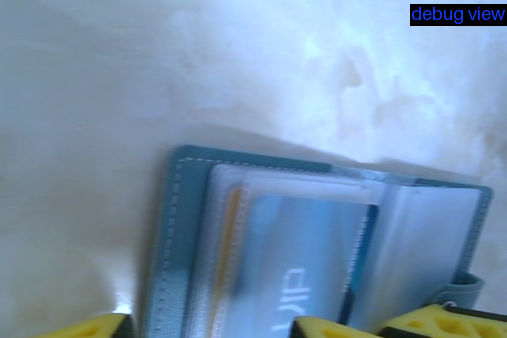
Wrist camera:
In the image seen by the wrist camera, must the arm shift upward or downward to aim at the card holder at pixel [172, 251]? up
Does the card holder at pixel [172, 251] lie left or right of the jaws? left
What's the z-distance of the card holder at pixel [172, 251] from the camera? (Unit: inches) 3.9 inches
